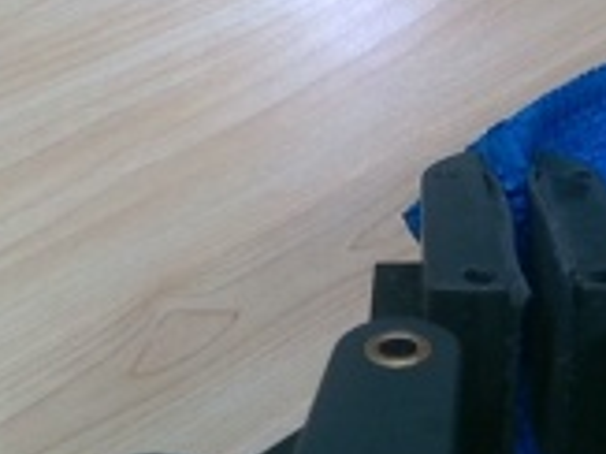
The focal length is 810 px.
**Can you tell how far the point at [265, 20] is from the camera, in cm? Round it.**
Relative to the camera, the point at [265, 20] sits at a depth of 31 cm.

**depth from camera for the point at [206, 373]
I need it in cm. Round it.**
The point at [206, 373] appears at a camera distance of 22 cm.

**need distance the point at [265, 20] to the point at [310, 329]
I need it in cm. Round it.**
The straight-line distance between the point at [265, 20] and the point at [310, 329] is 13 cm.

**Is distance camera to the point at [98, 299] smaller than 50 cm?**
yep

